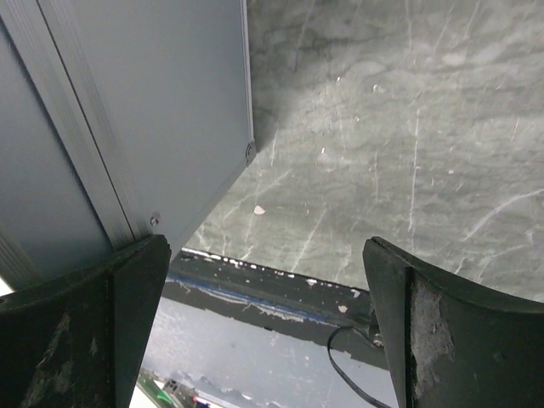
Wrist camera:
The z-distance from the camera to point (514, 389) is 63 millimetres.
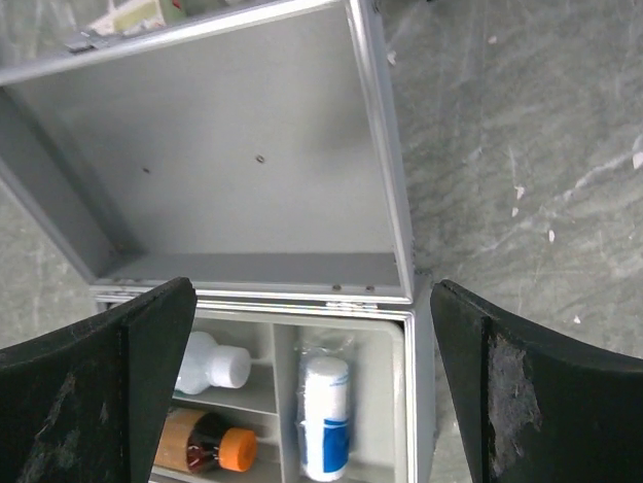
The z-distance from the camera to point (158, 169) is 266 millimetres.
